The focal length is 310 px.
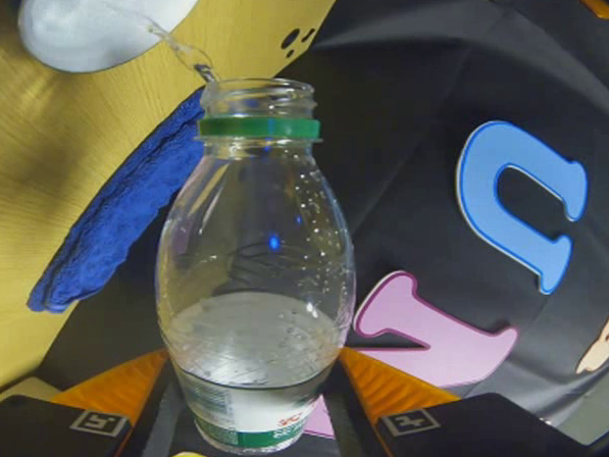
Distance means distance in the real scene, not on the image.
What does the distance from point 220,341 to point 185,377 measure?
0.109 feet

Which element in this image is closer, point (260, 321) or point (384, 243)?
point (260, 321)

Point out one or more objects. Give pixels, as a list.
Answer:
- clear water bottle (256, 262)

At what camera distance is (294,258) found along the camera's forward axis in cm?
8.8

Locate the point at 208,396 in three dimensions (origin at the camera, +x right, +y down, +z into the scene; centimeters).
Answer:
(-3.4, 7.2, 9.6)

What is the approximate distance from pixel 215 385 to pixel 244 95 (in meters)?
0.11

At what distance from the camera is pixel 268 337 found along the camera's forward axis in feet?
0.29

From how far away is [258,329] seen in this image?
88 millimetres

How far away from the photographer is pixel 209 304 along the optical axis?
0.09 meters

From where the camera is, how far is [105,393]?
7.6 centimetres

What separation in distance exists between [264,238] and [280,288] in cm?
1.7

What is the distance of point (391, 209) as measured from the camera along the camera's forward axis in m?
0.47

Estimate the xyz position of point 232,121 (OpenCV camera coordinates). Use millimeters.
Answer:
(-20, -35, 82)

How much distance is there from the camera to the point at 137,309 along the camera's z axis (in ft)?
1.24

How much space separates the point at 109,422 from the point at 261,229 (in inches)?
3.18

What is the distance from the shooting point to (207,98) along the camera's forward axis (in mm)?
88

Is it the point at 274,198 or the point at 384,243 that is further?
the point at 384,243

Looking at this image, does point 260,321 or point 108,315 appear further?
point 108,315
